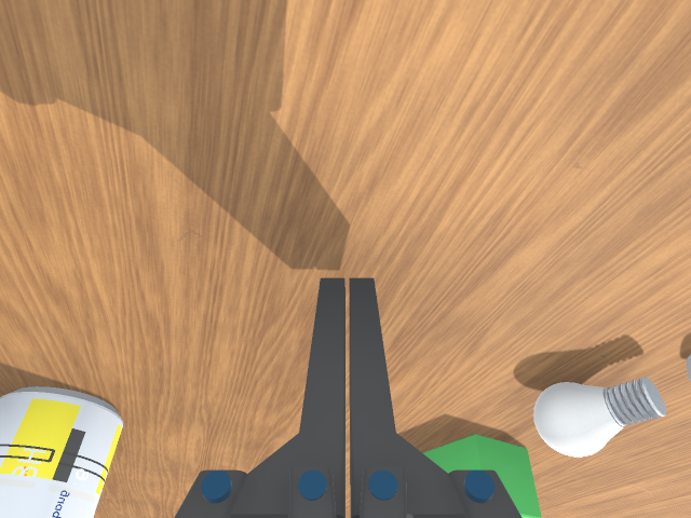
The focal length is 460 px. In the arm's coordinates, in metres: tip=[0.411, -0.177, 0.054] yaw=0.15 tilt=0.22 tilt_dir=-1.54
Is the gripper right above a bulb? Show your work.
Bulb: at (593, 413)
Going straight down, the gripper lands at: (348, 272)
Error right in the image: about 0.088 m
Error up in the image: about -0.057 m
Image right, in the arm's axes = (cos(yaw), sin(yaw)) = (cos(0.15), sin(0.15)) = (0.989, 0.149)
Image up, in the arm's axes = (-sin(yaw), cos(yaw)) = (-0.149, 0.989)
Move = error right * image right + error up * image up = 0.088 * (0.989, 0.149) + (-0.057) * (-0.149, 0.989) = (0.096, -0.043) m
New position = tip + move = (0.411, -0.177) + (0.096, -0.043) = (0.507, -0.220) m
Distance to move = sqrt(0.096^2 + (-0.043)^2) = 0.105 m
Lined up (within 0.02 m)? 0.105 >= 0.02, so no
